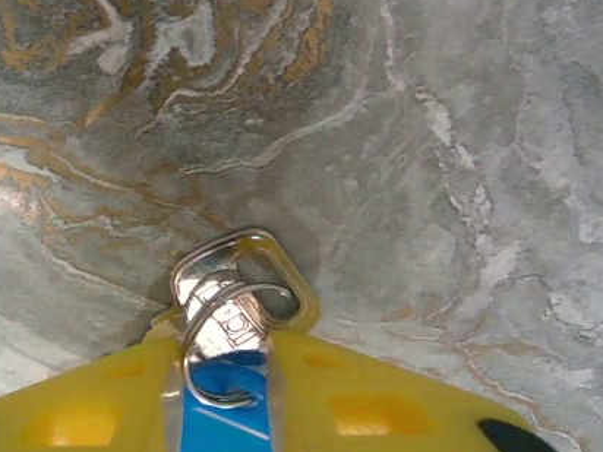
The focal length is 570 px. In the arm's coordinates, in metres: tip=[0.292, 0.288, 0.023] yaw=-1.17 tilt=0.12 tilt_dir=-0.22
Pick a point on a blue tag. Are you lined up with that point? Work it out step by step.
Blue tag: pixel (224, 443)
Spot straight below the gripper: (221, 337)
Gap right in the picture: about -0.001 m
Gap up in the picture: about -0.020 m
Picture right, in the arm's axes = (cos(yaw), sin(yaw)) = (cos(-1.17), sin(-1.17)) = (0.390, -0.921)
Picture up, in the arm's axes = (-sin(yaw), cos(yaw)) = (0.921, 0.390)
Move = gap right * picture right + gap up * picture up = -0.001 * (0.390, -0.921) + (-0.020) * (0.921, 0.390) = (-0.019, -0.007) m
New position = tip + move = (0.292, 0.288) + (-0.019, -0.007) = (0.273, 0.281) m
Distance to move = sqrt((-0.019)^2 + (-0.007)^2) = 0.02025 m
Lined up (within 0.02 m)? 0.02025 >= 0.02, so no
